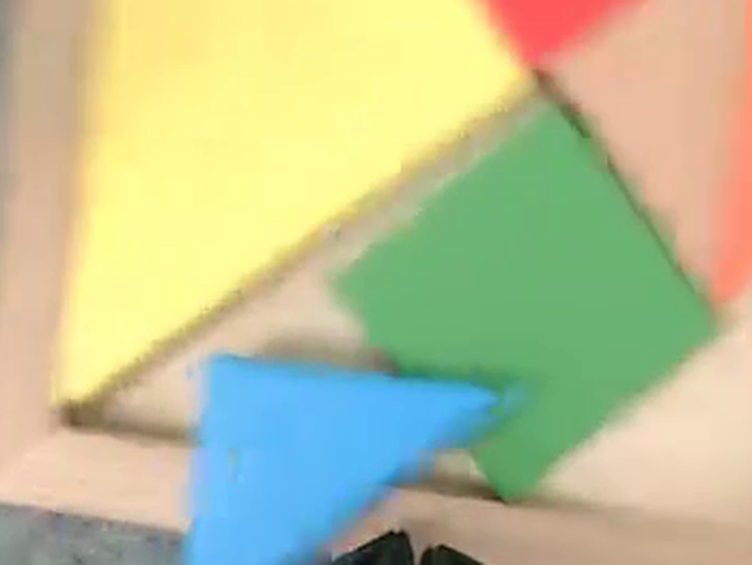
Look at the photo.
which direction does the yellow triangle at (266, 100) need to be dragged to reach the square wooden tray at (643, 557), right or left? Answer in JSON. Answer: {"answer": "right"}
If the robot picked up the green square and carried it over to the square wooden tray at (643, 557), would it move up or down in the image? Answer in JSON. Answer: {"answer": "down"}
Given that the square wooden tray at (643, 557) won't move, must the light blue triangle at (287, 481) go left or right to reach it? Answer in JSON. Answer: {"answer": "right"}
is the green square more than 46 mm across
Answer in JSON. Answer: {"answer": false}
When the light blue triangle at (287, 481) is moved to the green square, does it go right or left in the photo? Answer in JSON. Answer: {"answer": "right"}
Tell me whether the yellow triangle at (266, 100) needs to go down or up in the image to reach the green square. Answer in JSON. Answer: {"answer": "down"}
